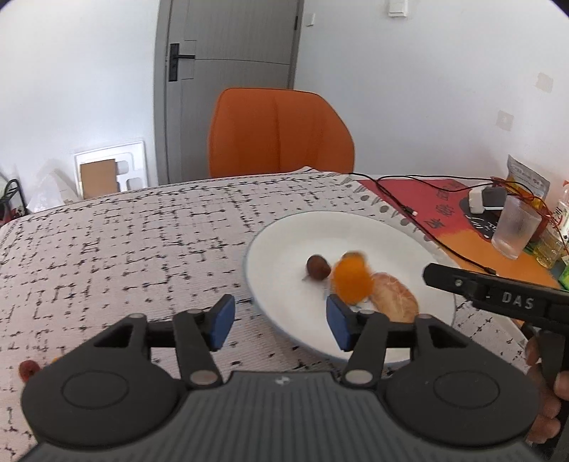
Input: How far into the scene is the small brown fruit located at <317, 266>, counting from the camera in cm? Reply in plain English.
Output: The scene depth at the small brown fruit located at <317, 266> is 25.4 centimetres.
Input: The plate located at <379, 243> — depth in cm? Reply in plain English.
Output: The plate located at <379, 243> appears at a camera distance of 30.0 centimetres.
Input: Compare the depth of the spot at pixel <140, 113> and the peeled fruit located at <394, 296>; which is closer to the camera? Reply in plain English.
Output: Comparing how far the spot at pixel <140, 113> and the peeled fruit located at <394, 296> are from the camera, the nearer is the peeled fruit located at <394, 296>.
Input: Give me the direct distance from the small brown fruit located at <317, 266> to the peeled fruit located at <394, 296>. In cm, please. Reply in plain English.
Output: In the real scene, the small brown fruit located at <317, 266> and the peeled fruit located at <394, 296> are separated by 8.1 centimetres, point to point.
Input: which is deeper the spot at pixel <239, 326> or the spot at pixel <285, 65>
Reply in plain English.
Output: Of the spot at pixel <239, 326> and the spot at pixel <285, 65>, the one farther from the camera is the spot at pixel <285, 65>.
Input: How far away from the viewer does the spot at pixel <196, 334> sit in cm? Reply in plain English.
Output: Relative to the camera, the spot at pixel <196, 334> sits at a depth of 8.1 centimetres.
